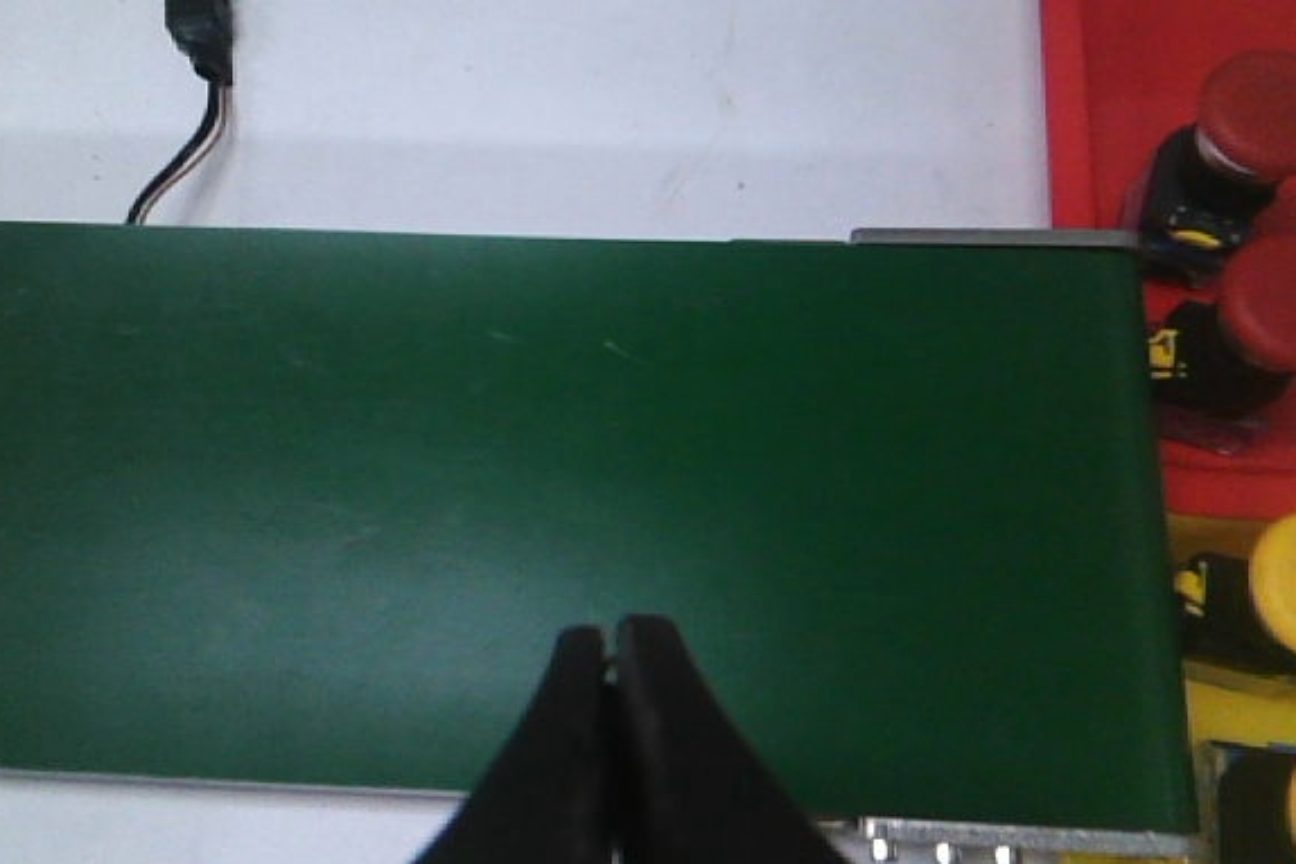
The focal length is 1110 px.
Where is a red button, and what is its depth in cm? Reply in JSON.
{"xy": [1267, 111], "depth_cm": 29.7}
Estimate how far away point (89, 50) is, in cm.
42.2
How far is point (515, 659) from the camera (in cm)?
27.0
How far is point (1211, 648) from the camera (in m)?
0.30
